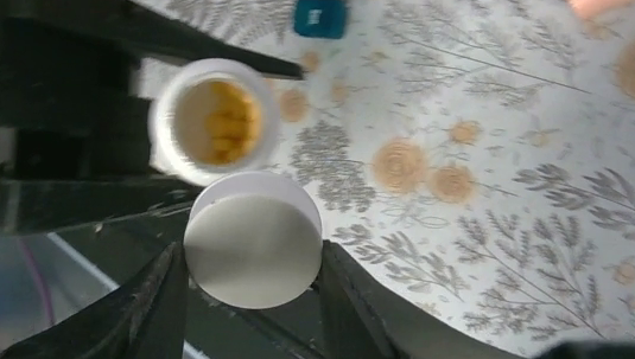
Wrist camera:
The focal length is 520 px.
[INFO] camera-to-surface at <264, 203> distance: 13 cm
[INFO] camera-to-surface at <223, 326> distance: 47 cm
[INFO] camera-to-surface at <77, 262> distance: 55 cm
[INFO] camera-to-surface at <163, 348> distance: 9 cm
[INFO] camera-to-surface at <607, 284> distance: 35 cm
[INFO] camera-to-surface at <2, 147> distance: 18 cm
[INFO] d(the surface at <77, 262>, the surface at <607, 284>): 50 cm
